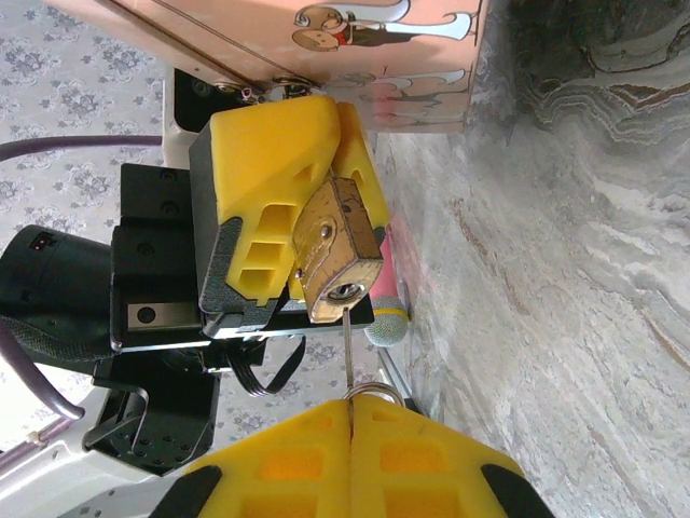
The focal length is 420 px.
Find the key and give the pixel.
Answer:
(347, 343)

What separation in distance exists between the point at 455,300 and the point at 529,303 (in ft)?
0.356

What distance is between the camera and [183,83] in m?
0.156

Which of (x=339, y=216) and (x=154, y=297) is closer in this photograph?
(x=339, y=216)

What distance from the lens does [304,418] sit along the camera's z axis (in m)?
0.080

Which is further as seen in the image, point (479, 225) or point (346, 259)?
point (479, 225)

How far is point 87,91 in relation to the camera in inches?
23.27

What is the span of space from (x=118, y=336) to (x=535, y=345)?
185 millimetres

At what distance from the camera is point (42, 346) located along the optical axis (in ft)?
0.586

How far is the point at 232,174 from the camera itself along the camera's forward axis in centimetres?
10.6

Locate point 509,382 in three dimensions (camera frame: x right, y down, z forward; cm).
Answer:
(9.3, 7.1, 24.1)

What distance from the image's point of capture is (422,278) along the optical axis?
1.342 feet

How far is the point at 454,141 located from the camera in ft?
0.983

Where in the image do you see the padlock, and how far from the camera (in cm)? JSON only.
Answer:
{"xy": [336, 251], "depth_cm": 9.4}

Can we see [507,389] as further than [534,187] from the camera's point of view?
Yes

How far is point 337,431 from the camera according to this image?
7.5cm

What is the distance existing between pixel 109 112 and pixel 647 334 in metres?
0.679

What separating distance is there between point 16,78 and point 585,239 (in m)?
0.732

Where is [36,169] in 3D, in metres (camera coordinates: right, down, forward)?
(-0.449, -0.128, 0.602)
